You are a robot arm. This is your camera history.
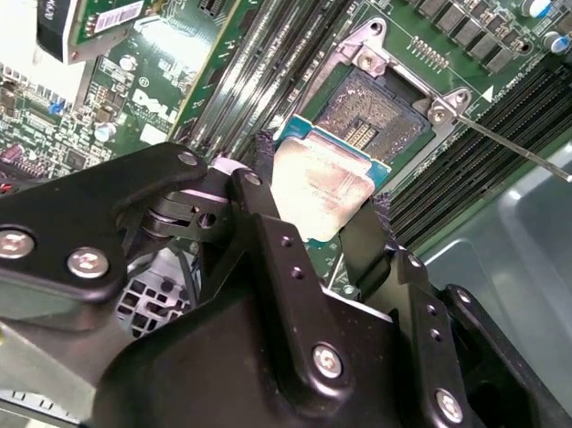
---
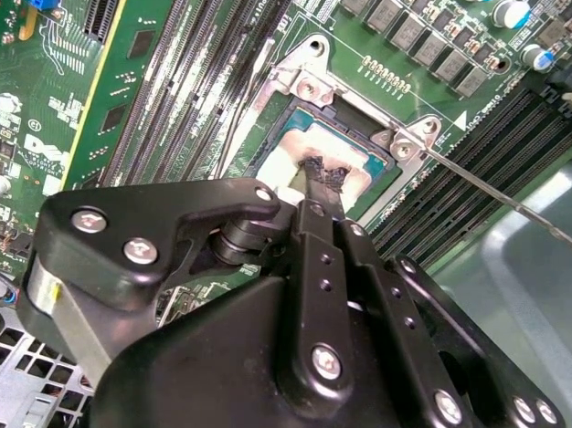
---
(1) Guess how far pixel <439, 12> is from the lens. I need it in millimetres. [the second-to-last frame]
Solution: About 155mm.
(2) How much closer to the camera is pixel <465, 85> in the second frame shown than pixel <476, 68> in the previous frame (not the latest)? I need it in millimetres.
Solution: 40mm.
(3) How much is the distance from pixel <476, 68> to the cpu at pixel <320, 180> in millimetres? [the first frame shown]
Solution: About 99mm.
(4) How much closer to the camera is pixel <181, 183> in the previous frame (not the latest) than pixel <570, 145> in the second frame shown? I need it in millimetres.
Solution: 49mm.
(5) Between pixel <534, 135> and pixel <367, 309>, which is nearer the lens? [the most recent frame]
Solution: Pixel <367, 309>.
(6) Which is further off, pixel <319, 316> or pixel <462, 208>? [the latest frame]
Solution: Pixel <462, 208>.
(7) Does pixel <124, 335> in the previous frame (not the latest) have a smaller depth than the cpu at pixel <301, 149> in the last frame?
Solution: Yep.
